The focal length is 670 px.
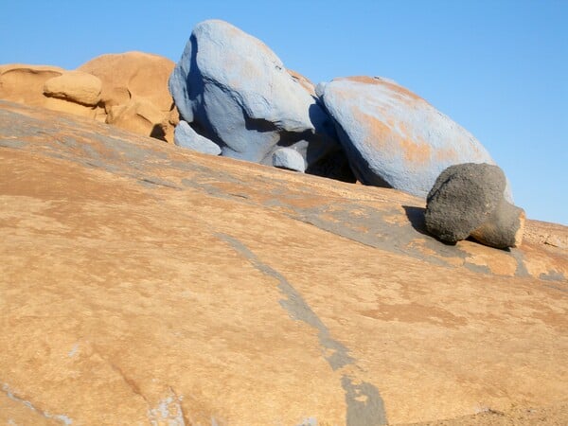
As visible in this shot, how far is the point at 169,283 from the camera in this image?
2.62 metres

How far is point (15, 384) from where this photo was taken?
75.5 inches

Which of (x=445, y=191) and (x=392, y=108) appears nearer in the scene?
(x=445, y=191)

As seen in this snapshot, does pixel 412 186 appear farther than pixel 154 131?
No

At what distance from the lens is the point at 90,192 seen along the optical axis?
12.3 feet

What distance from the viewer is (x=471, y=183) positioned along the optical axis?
4430 millimetres

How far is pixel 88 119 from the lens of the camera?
5.95 meters

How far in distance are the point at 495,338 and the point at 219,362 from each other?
1.28 m

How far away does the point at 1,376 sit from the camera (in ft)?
6.37

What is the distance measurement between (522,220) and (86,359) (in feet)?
11.6

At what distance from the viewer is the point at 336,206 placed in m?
4.75

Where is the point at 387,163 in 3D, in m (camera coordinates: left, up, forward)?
(-1.49, 0.72, 9.67)

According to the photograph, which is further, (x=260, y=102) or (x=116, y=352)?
(x=260, y=102)

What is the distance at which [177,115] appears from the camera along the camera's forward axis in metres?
13.0

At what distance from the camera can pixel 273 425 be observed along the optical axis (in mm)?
1948

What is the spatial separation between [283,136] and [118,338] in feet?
28.3

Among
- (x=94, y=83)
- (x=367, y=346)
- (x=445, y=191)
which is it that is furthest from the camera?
(x=94, y=83)

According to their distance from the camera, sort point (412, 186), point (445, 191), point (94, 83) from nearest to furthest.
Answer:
point (445, 191)
point (412, 186)
point (94, 83)

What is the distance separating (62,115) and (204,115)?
16.2 ft

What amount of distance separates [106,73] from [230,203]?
43.1ft

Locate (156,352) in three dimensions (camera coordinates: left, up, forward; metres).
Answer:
(0.40, -0.44, 2.10)

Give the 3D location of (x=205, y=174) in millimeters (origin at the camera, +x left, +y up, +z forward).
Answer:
(577, 283, 4961)

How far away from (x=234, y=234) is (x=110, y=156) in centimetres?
166
